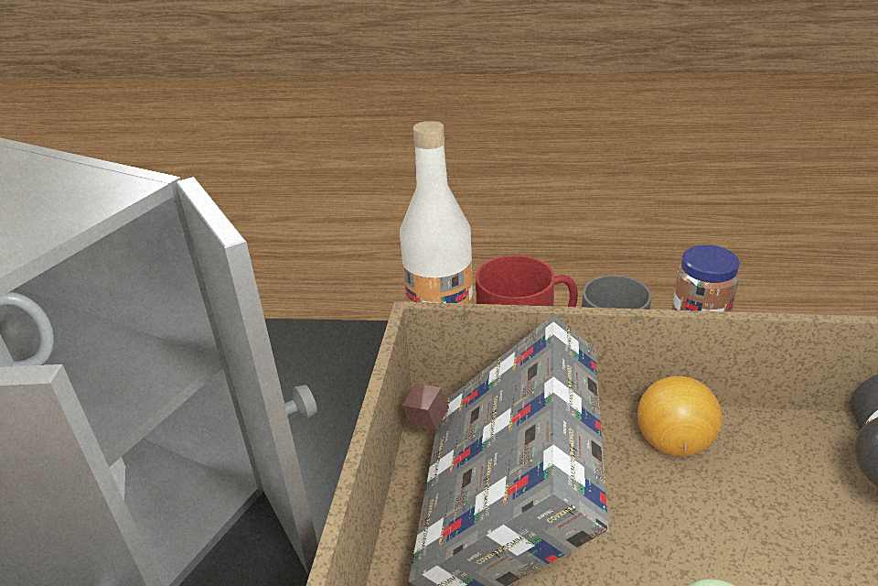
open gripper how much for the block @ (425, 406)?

0.045 m.

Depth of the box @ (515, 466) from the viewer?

0.565 m.

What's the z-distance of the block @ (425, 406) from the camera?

0.703 m.

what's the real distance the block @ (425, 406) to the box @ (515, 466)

0.157 m.

